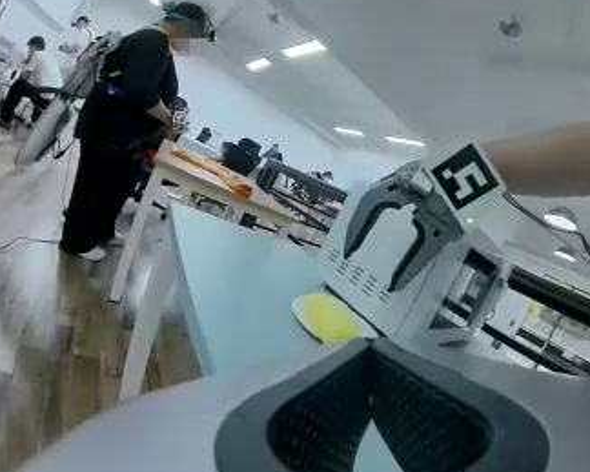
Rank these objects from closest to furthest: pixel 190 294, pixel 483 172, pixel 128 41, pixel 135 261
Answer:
pixel 483 172 < pixel 190 294 < pixel 128 41 < pixel 135 261

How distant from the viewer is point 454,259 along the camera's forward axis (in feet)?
1.289

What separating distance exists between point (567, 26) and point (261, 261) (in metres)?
3.551

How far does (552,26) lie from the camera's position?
1.529m

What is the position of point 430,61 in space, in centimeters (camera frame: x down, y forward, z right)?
(-207.7, 257.6, 151.7)

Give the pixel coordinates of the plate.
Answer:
(299, 308)

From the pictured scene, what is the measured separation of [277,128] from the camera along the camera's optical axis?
651.5 centimetres

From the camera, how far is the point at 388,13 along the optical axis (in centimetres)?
210.5

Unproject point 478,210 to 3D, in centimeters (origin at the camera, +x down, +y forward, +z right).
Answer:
(-2.3, 23.8, 18.4)

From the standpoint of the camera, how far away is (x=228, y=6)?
4.575 metres

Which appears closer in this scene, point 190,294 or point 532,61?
point 190,294

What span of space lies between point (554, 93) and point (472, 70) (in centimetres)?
118.8

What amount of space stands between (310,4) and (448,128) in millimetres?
2603

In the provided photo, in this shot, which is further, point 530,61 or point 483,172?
point 530,61

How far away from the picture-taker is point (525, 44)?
6.385 ft

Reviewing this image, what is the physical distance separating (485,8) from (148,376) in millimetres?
3989

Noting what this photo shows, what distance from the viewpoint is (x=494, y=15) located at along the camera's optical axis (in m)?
1.866

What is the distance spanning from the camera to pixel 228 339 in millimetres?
309
